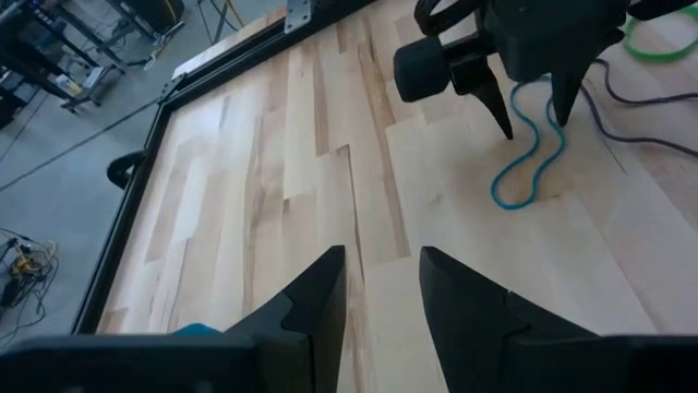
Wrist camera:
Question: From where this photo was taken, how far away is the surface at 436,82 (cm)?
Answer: 26.5 cm

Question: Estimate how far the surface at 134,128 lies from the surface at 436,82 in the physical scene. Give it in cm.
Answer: 332.8 cm

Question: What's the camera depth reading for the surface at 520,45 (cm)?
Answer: 19.5 cm

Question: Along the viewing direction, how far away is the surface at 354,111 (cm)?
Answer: 42.2 cm

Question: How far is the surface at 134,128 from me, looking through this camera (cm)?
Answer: 295.1 cm

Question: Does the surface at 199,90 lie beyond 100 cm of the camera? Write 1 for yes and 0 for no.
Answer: 0

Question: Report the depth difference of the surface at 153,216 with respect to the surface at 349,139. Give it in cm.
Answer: 10.3 cm

